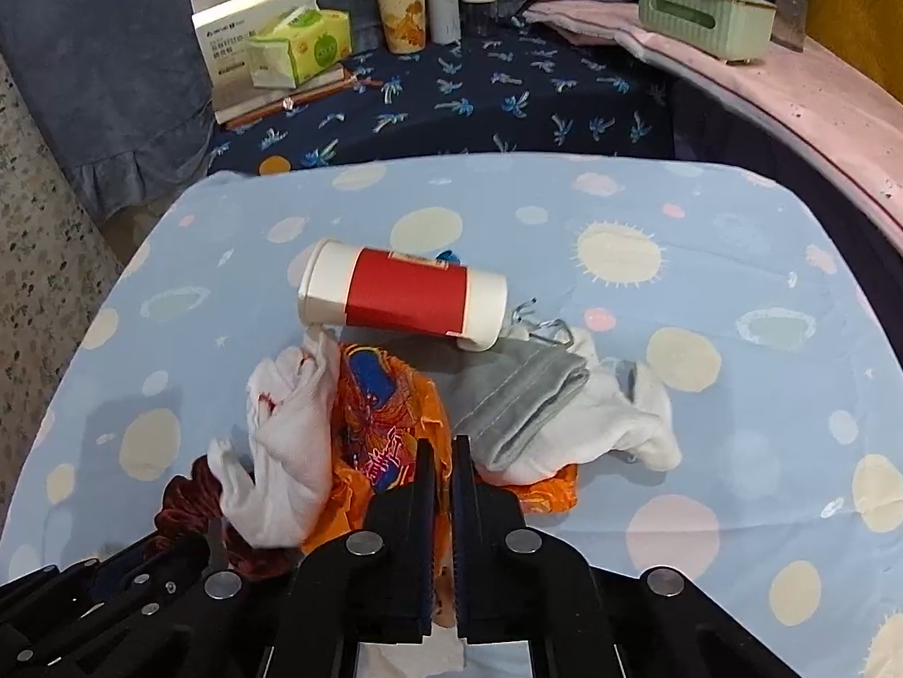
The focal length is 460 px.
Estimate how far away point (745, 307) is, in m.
0.255
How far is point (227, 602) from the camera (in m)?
0.061
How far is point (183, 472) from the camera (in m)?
0.224
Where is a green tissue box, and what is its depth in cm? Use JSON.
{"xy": [704, 12], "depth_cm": 42.3}
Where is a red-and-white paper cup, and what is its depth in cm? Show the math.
Location: (362, 287)
Opposite edges: (302, 280), (505, 310)
Apparent size = sqrt((505 - 302)^2 + (310 - 280)^2) = 205 px
True size: about 8.7 cm
Distance = focal length * true size / apparent size = 460 * 8.7 / 205 = 19.5 cm
